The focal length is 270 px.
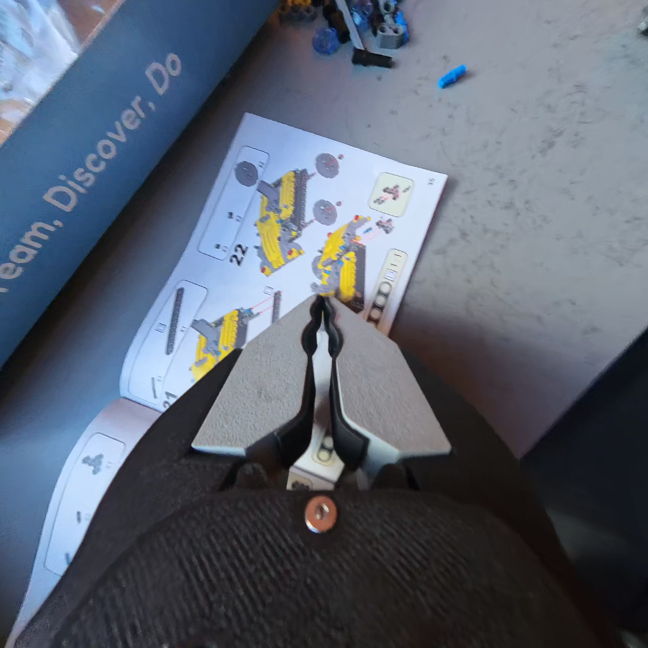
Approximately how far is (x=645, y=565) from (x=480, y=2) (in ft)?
1.36

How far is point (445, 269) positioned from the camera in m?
0.16

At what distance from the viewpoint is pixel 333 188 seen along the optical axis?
161 millimetres

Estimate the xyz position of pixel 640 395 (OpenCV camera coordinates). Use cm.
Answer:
(26.6, 6.0, 22.9)

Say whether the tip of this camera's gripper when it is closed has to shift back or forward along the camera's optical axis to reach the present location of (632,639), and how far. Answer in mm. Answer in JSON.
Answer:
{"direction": "forward", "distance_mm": 63}

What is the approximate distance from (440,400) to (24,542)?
0.23m

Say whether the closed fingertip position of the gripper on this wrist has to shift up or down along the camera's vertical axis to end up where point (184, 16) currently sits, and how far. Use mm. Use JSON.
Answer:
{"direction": "up", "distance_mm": 126}

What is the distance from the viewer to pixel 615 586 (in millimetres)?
210

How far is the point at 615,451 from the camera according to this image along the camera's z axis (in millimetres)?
218

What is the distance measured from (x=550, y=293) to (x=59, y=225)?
25.6cm

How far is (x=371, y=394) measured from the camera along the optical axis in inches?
3.08

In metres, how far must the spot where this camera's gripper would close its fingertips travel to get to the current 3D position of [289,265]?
0.03

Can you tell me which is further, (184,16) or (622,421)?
(622,421)

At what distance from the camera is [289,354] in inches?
3.65

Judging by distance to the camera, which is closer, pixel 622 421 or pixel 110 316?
pixel 110 316

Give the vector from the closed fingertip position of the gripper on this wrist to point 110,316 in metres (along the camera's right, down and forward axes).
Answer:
(-0.122, 0.011, 0.004)

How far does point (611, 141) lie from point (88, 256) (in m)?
0.32

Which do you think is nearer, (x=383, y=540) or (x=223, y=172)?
(x=383, y=540)

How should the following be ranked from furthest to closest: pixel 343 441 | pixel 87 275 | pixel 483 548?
1. pixel 87 275
2. pixel 343 441
3. pixel 483 548

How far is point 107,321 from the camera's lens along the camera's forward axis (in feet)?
0.51

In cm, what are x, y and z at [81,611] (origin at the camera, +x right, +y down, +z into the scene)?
(-3.5, 4.2, 3.9)

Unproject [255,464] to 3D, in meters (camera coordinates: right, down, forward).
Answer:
(-0.015, 0.032, 0.061)

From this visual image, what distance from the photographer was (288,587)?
42 mm

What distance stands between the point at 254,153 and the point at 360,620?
197 mm

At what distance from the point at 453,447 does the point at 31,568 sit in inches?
8.85

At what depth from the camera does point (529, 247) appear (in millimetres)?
156

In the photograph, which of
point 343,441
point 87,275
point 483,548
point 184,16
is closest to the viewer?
point 483,548
